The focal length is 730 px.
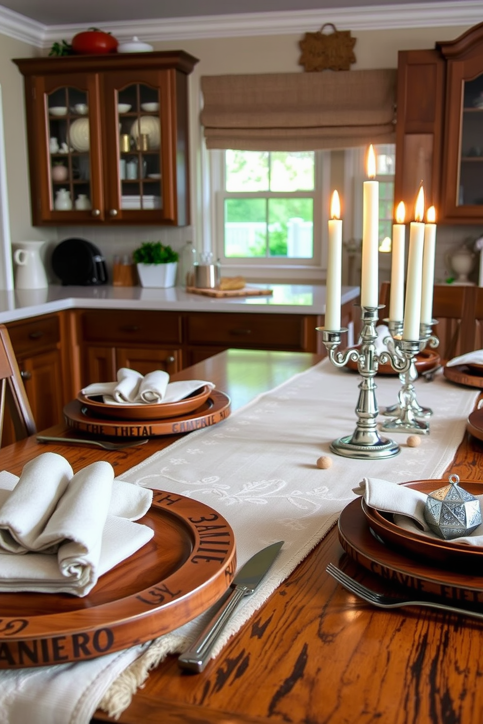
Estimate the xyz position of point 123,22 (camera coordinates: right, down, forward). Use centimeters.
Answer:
(-65, -188, 406)

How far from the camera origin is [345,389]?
1814 millimetres

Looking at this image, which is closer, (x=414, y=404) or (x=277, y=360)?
(x=414, y=404)

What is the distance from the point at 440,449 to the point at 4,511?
835 mm

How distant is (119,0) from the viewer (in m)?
3.66

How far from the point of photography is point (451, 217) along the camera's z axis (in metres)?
3.62

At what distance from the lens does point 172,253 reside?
13.6 ft

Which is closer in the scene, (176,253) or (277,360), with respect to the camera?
(277,360)

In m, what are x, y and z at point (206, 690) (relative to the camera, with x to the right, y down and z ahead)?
(-0.03, 0.29, 0.64)

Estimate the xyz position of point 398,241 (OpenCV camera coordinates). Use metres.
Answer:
(0.29, -0.22, 1.34)

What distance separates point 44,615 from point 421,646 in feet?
1.17

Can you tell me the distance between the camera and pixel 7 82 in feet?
13.1

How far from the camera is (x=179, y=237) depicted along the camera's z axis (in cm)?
429

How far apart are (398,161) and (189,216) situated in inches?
48.6

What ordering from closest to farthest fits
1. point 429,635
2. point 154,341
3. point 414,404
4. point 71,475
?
point 429,635, point 71,475, point 414,404, point 154,341

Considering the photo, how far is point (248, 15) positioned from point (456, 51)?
3.78 ft

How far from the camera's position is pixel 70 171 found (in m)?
4.09

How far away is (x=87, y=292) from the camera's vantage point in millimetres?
3910

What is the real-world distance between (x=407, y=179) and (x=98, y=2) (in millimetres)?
1791

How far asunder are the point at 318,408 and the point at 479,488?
640 millimetres

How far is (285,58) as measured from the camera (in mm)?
3953

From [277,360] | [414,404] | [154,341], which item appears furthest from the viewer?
[154,341]

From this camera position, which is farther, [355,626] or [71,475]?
[71,475]
